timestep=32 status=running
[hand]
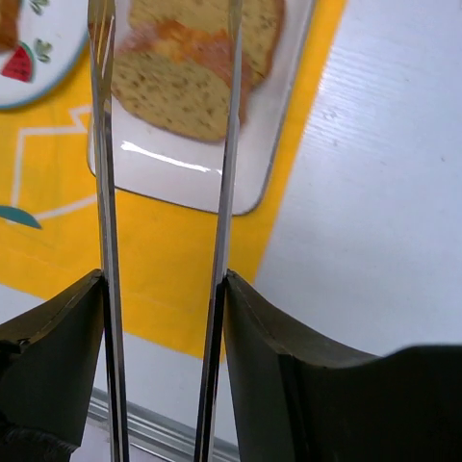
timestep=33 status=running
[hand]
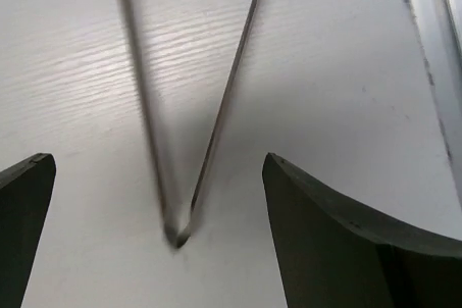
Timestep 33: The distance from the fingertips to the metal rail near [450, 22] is 9.4 inches.
